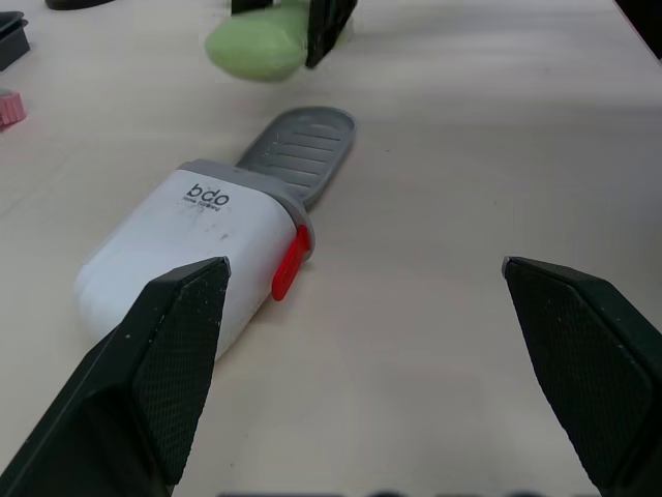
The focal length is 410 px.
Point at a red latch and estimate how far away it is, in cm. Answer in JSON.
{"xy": [293, 259], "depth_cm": 16.3}
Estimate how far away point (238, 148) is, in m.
0.255
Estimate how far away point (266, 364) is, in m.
0.147
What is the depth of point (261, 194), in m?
0.161
